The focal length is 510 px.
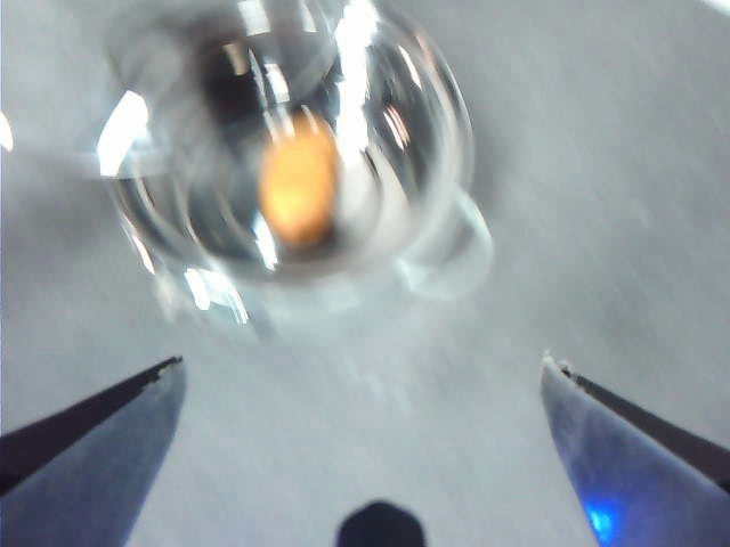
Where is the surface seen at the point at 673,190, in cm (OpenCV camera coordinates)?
(28.9, -7.8, 49.9)

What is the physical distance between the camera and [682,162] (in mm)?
508

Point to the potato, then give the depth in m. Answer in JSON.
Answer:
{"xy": [299, 184], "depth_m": 0.383}

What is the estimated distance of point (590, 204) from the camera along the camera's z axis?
49.0 centimetres

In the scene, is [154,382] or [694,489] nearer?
[694,489]

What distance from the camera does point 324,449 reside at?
0.287ft

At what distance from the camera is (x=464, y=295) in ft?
1.517

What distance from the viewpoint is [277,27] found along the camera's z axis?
0.422 metres

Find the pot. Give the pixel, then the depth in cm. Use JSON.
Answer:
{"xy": [388, 228], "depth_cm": 43.3}

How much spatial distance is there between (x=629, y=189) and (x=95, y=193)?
0.494 meters

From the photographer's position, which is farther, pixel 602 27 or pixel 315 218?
pixel 602 27

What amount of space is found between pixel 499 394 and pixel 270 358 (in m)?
0.198

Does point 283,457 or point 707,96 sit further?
point 707,96

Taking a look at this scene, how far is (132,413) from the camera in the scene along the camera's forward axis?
8.9cm

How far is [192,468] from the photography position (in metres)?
0.410

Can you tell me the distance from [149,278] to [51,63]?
23.3 centimetres

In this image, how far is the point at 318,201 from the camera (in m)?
0.390

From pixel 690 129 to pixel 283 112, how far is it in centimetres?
40.1

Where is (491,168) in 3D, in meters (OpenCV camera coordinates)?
(0.112, -0.100, 0.492)
